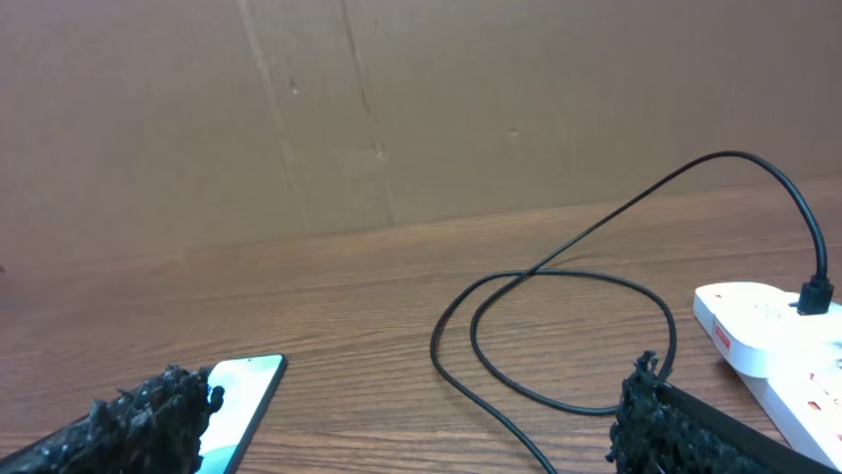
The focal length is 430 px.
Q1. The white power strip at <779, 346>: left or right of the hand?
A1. Right.

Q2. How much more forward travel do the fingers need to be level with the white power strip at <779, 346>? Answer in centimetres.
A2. Approx. 13.2 centimetres.

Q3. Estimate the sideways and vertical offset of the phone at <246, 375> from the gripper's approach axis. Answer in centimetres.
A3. Left 16.1 centimetres; down 21.3 centimetres.

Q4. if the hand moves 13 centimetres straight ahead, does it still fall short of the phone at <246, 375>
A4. Yes.

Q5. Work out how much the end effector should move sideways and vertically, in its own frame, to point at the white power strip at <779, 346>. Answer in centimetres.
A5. Right 21.6 centimetres; down 9.5 centimetres.

